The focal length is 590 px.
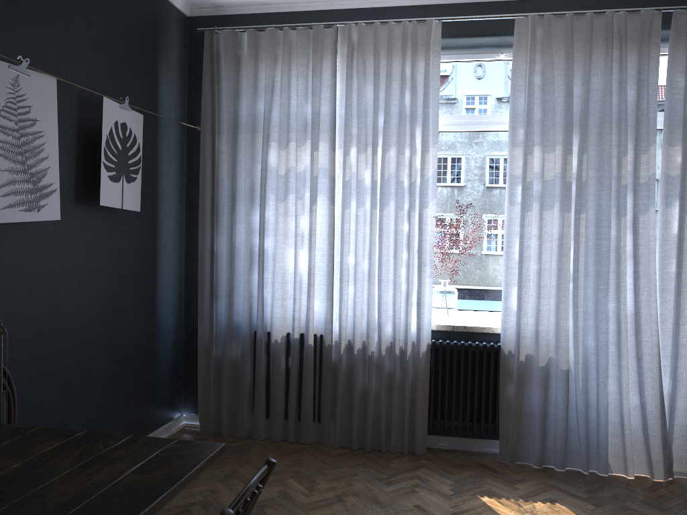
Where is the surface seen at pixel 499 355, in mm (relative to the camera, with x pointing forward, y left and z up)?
(3765, -987, -558)

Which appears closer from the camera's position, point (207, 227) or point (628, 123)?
point (628, 123)

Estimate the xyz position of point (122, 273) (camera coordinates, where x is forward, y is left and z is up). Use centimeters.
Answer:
(352, 131, -4)

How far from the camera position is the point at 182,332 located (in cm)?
432

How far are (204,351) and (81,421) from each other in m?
1.06

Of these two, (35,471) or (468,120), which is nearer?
(35,471)

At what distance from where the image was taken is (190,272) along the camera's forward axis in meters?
4.31

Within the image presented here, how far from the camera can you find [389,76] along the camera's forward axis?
3775 millimetres

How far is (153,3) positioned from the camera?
3.77m

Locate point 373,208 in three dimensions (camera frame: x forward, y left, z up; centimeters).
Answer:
(382, -19, 38)

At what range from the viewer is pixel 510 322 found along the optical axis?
3718 mm

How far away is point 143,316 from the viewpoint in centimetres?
378

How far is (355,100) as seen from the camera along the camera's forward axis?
12.7 feet

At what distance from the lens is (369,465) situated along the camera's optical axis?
3.65 metres

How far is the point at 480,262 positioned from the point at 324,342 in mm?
1216

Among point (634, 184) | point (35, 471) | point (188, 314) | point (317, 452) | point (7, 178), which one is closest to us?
point (35, 471)

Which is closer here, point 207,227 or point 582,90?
point 582,90

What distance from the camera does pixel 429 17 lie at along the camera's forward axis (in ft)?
12.9

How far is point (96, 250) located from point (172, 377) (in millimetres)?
1282

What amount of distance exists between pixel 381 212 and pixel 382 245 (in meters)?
0.21

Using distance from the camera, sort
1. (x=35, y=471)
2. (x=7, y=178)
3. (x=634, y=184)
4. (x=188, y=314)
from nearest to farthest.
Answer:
(x=35, y=471)
(x=7, y=178)
(x=634, y=184)
(x=188, y=314)

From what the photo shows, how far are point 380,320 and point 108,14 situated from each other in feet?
7.84

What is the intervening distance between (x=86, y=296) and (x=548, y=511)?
268 centimetres
